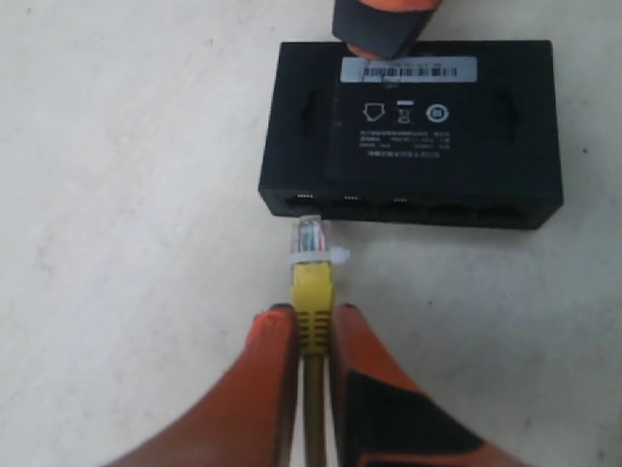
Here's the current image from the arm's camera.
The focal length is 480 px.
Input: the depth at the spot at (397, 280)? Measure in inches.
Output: 5.9 in
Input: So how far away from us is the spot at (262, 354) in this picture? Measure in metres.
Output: 0.090 m
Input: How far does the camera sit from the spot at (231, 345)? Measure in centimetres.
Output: 14.7 cm
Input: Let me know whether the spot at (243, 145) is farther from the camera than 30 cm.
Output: nope
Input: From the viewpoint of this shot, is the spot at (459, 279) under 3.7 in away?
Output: nope
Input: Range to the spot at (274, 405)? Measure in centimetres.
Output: 7.4 cm
